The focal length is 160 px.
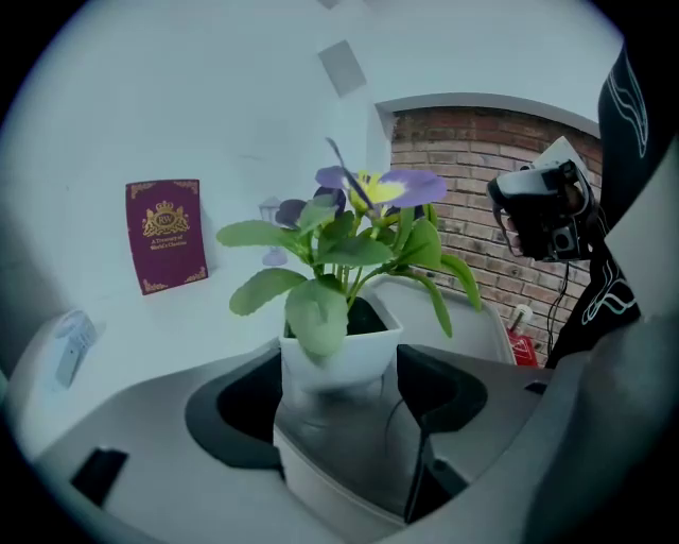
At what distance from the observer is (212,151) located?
0.911 ft

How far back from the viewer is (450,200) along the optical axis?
21.75 inches

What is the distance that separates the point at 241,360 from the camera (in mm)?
61

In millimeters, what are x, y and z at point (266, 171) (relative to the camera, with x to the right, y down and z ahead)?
(-218, -294, 410)

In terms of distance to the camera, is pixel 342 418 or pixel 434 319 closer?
pixel 342 418

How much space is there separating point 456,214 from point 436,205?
3.57 inches

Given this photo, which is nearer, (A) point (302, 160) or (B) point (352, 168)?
(A) point (302, 160)

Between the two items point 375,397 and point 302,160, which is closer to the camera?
point 375,397

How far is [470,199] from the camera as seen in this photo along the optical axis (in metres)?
0.503

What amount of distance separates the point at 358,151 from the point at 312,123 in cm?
20.2

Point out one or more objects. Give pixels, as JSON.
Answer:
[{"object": "potted flower", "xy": [341, 343]}]

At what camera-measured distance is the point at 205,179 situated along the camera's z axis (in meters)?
0.289

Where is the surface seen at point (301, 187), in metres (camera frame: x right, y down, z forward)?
(-0.135, -0.291, 0.521)

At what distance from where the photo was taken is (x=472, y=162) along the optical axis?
0.456m

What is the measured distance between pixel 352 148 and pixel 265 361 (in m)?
0.720

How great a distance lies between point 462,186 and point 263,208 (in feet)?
2.368

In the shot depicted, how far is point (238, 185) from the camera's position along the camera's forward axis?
1.184 ft

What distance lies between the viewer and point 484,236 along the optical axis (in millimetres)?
502
